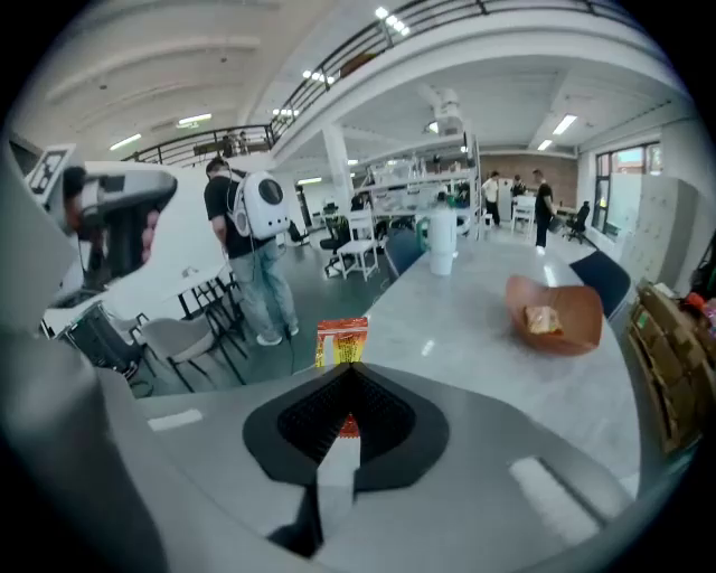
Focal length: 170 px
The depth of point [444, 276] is 54 cm.
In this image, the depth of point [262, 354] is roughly 139 cm.
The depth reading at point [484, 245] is 70 cm.
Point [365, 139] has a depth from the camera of 328 cm.
